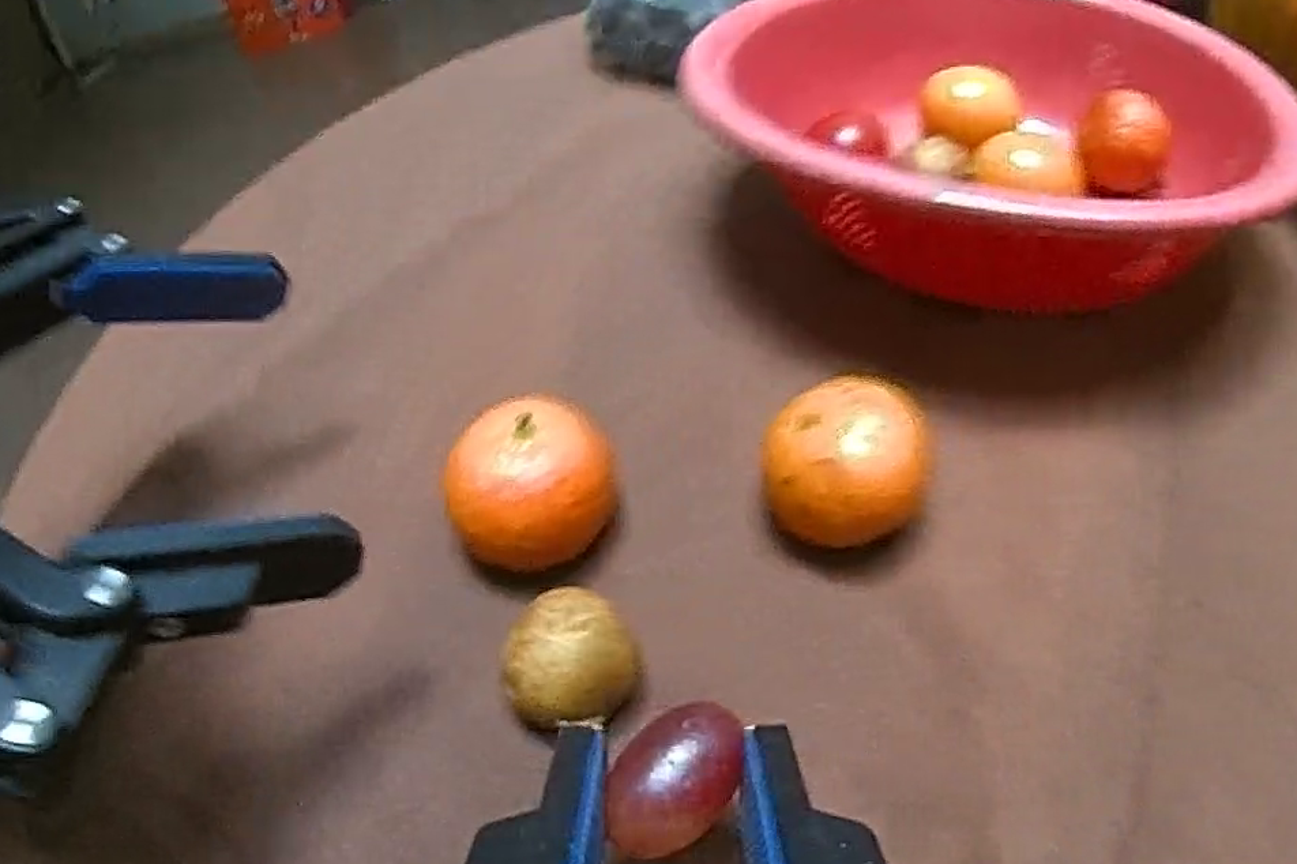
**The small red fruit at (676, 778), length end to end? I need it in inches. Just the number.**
1.0

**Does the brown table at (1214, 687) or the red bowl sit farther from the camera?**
red bowl

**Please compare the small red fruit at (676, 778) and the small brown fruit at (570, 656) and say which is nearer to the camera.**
small red fruit

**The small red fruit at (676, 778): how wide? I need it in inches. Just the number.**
0.7

